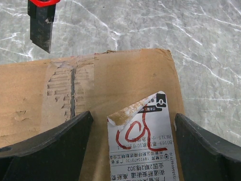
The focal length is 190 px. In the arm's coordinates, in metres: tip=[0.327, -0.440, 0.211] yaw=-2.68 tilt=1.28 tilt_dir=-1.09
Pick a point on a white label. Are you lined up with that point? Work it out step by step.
White label: pixel (142, 165)
Where the gripper would land if it went straight down: (132, 117)
Offset right in the image ~ 0.009 m
Offset up in the image ~ -0.037 m
Image right, in the arm's axes = (cos(yaw), sin(yaw)) = (cos(-2.68), sin(-2.68)) = (-0.895, -0.445)
Image up, in the arm's axes = (-sin(yaw), cos(yaw)) = (0.445, -0.895)
Move = offset right * image right + offset up * image up = 0.009 * (-0.895, -0.445) + (-0.037) * (0.445, -0.895) = (-0.025, 0.029) m
Target = tip + move = (0.327, -0.440) + (-0.025, 0.029) = (0.302, -0.411) m
Distance to move = sqrt((-0.025)**2 + 0.029**2) = 0.038 m
Lined up (within 0.02 m)? 0.038 >= 0.02, so no
